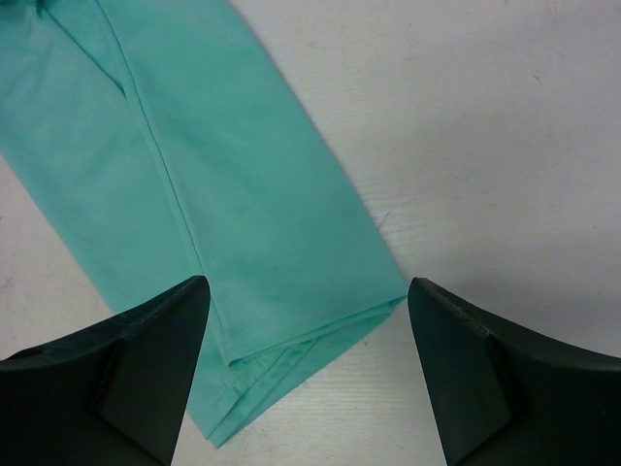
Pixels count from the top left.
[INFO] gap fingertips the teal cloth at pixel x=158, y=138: 20.4 centimeters.
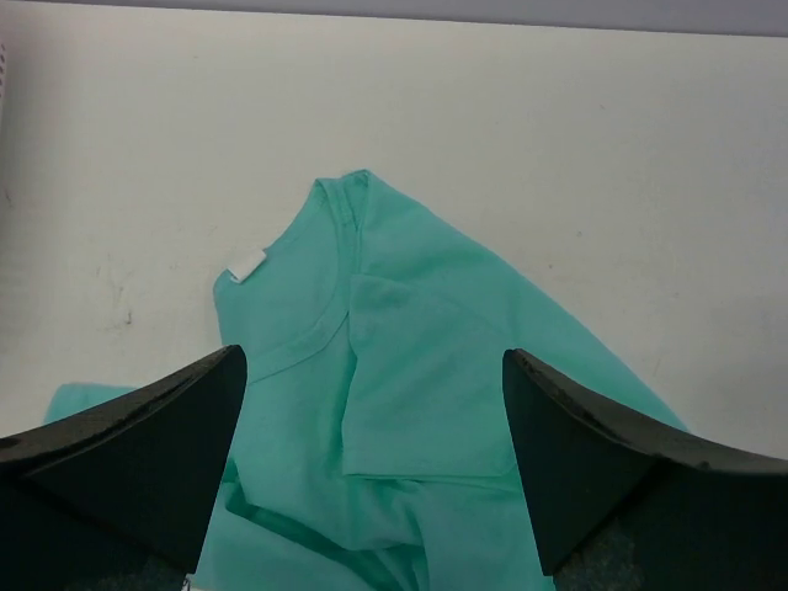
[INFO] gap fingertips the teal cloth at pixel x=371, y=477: 17.5 centimeters.
